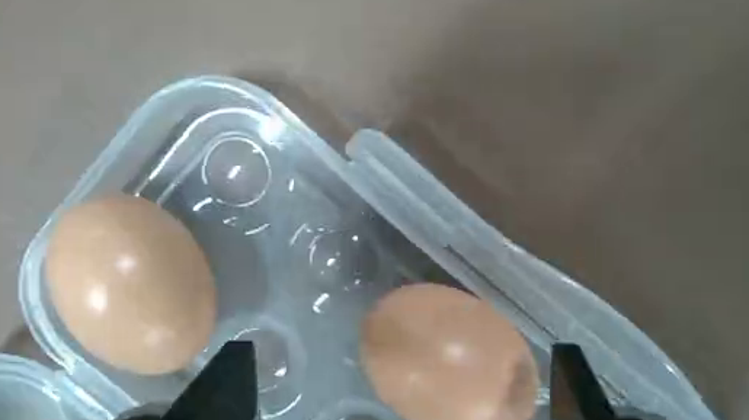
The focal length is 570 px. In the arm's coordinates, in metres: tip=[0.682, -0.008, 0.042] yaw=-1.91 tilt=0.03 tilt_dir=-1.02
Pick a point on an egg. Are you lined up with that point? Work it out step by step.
Egg: pixel (128, 273)
Spot straight below the gripper: (407, 342)
Offset right in the image: about -0.079 m
Offset up in the image: about 0.022 m
Image right, in the arm's axes = (cos(yaw), sin(yaw)) = (cos(-1.91), sin(-1.91)) = (-0.333, -0.943)
Image up, in the arm's axes = (-sin(yaw), cos(yaw)) = (0.943, -0.333)
Move = offset right * image right + offset up * image up = -0.079 * (-0.333, -0.943) + 0.022 * (0.943, -0.333) = (0.047, 0.067) m
Goal = tip + move = (0.682, -0.008) + (0.047, 0.067) = (0.729, 0.059) m
Distance to move = sqrt(0.047^2 + 0.067^2) = 0.082 m
Lined up (within 0.02 m)? 0.082 >= 0.02, so no
